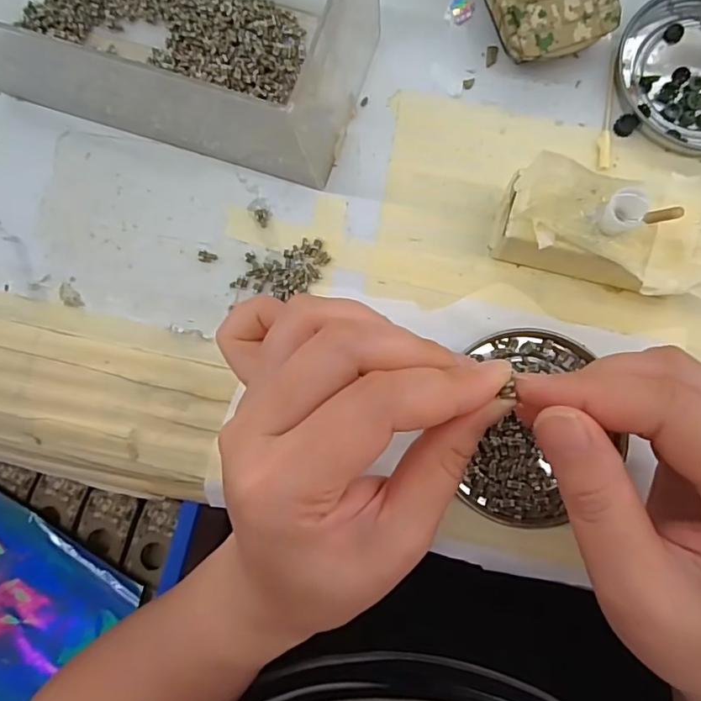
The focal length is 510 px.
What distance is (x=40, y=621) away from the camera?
1.716ft

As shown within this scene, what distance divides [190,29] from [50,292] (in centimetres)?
14.3

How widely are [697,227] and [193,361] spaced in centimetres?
21.7

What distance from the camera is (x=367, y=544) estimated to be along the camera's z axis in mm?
159

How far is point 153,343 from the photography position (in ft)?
0.80

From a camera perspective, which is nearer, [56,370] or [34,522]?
[56,370]

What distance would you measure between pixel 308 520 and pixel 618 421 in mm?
91

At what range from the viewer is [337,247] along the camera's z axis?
236mm

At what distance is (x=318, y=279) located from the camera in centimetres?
23.5

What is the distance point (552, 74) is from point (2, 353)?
11.23 inches

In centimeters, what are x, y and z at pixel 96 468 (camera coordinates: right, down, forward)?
(-11.4, 5.3, 24.3)

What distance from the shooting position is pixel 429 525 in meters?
0.16

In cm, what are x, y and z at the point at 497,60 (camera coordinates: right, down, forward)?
(7.1, -13.9, 23.6)

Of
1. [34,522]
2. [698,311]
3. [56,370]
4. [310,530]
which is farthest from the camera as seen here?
[34,522]

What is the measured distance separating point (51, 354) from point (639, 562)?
0.24m

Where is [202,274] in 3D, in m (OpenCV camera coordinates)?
(-0.068, -0.036, 0.243)

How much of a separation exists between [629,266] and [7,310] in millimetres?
274

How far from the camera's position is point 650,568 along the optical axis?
5.44 inches

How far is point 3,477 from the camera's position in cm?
53.5

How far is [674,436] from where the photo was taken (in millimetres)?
133

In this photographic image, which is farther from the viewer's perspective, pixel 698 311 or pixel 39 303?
pixel 39 303

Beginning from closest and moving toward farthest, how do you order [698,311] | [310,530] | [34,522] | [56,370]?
[310,530], [698,311], [56,370], [34,522]

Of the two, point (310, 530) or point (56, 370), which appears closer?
point (310, 530)
